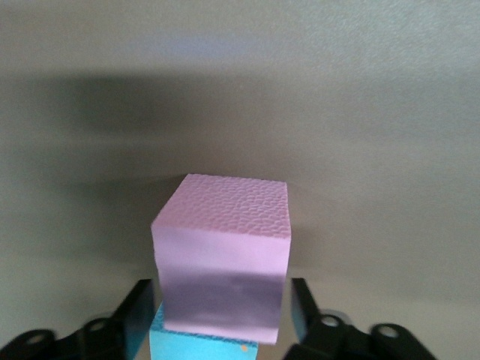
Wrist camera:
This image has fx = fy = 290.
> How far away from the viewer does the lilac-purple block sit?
roughly 120 millimetres
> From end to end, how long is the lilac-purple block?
roughly 82 millimetres
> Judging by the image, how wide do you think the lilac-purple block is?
roughly 56 millimetres
